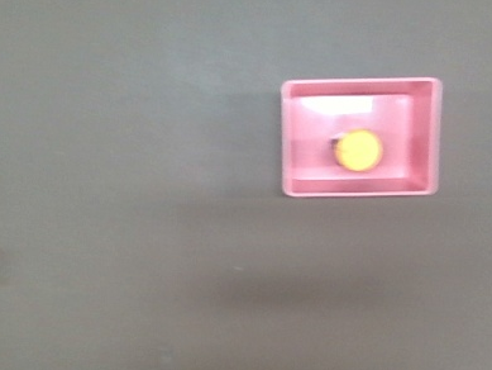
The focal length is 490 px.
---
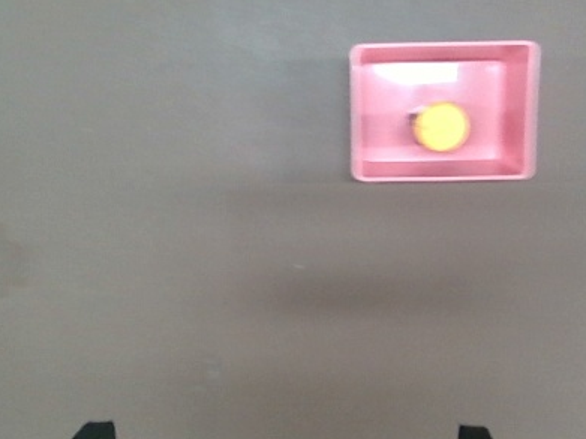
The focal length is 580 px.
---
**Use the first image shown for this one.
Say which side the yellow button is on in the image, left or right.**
Right

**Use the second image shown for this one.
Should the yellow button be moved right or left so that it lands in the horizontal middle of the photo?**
Left

